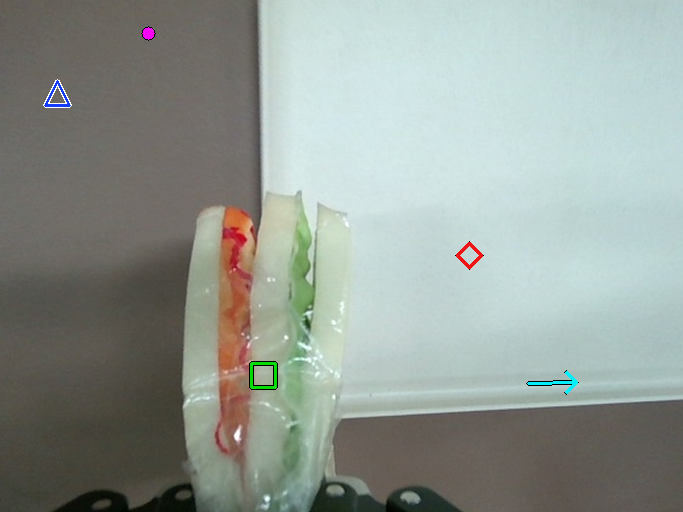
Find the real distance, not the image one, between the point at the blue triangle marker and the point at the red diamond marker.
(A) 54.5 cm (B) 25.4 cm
(B) 25.4 cm
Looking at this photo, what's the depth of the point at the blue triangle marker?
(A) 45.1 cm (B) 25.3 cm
(B) 25.3 cm
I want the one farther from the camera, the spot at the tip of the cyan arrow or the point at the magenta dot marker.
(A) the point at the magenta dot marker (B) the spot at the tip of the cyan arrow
(B) the spot at the tip of the cyan arrow
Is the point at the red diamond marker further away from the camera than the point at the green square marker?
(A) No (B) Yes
(B) Yes
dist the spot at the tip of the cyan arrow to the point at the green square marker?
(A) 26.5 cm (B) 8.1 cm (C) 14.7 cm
(A) 26.5 cm
